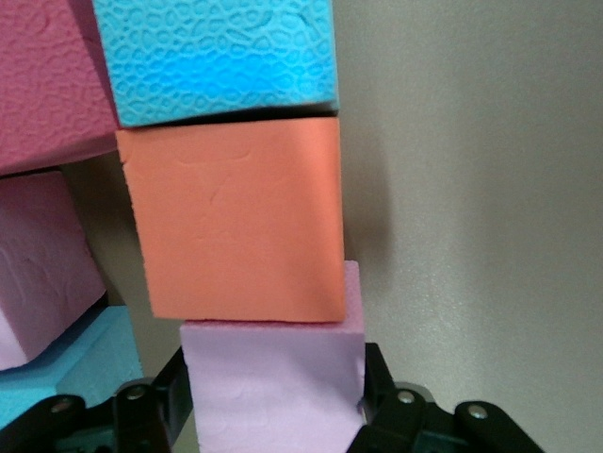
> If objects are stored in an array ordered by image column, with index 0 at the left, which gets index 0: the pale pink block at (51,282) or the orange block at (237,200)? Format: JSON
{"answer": "the pale pink block"}
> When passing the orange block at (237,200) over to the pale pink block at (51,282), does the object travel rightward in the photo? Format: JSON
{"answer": "no"}
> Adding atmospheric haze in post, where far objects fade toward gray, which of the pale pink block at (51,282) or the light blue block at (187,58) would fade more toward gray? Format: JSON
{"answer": "the pale pink block"}
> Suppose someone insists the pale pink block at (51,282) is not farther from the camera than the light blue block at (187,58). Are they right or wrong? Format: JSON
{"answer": "wrong"}
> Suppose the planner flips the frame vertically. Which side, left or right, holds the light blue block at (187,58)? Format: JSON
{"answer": "left"}
